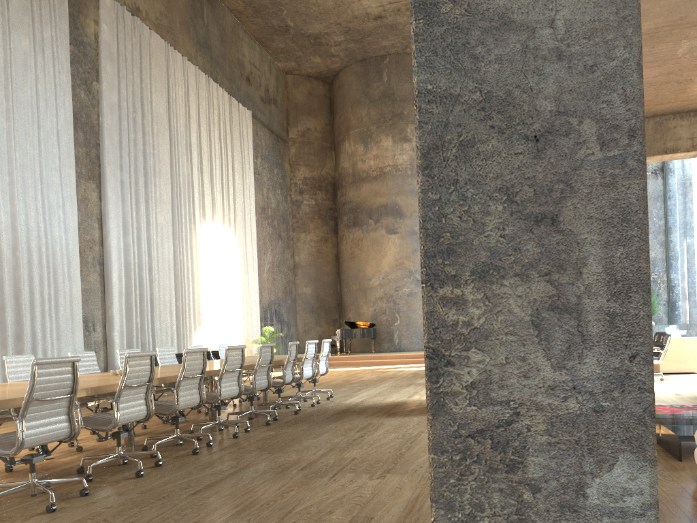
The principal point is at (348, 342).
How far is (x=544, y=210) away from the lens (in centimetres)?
121

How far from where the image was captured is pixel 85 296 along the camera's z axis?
39.8ft

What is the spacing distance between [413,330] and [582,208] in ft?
70.8

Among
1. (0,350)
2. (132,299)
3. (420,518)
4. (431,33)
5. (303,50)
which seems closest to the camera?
(431,33)

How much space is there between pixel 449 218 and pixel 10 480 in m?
5.00

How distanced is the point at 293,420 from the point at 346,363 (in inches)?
507

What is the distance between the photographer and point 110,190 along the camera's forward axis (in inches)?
503

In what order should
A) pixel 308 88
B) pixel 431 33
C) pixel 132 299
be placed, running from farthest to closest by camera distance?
1. pixel 308 88
2. pixel 132 299
3. pixel 431 33

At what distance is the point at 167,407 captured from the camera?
592 cm

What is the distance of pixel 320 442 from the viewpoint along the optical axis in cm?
609

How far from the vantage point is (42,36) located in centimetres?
1104

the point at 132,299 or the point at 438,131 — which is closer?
the point at 438,131

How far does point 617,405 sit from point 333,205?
963 inches

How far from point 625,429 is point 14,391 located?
4.63 m

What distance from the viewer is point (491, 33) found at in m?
1.22

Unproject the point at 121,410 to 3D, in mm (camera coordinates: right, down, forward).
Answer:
(-1865, 557, 4914)

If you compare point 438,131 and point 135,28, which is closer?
point 438,131

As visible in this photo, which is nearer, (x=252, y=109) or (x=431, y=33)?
(x=431, y=33)

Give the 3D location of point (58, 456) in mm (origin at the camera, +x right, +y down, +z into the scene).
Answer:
(-2893, 1137, 5961)

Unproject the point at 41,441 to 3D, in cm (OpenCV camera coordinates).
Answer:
(-210, 68, 410)

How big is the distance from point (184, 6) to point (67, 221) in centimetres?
849

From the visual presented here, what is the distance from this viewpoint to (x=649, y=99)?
24.4 feet

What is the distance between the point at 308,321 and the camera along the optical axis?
24135 mm
